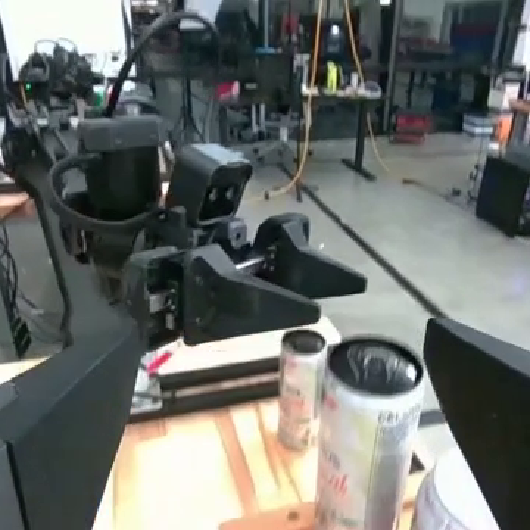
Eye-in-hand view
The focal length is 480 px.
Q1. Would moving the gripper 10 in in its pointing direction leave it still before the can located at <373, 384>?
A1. no

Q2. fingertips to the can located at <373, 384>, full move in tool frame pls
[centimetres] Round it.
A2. right: 6 cm / down: 11 cm / forward: 13 cm

